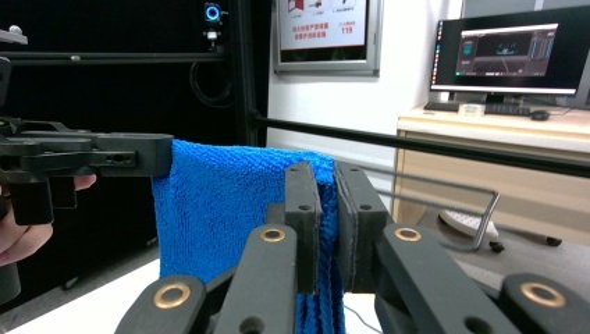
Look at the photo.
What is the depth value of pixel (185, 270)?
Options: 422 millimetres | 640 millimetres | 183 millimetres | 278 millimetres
183 millimetres

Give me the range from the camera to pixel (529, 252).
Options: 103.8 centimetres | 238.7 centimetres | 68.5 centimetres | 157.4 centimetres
157.4 centimetres

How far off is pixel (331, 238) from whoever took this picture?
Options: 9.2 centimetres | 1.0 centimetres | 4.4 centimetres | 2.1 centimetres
9.2 centimetres

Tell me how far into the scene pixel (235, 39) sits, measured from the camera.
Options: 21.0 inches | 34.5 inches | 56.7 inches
56.7 inches

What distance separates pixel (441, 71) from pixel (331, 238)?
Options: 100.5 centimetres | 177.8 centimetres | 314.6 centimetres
177.8 centimetres

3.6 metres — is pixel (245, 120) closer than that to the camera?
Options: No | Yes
Yes

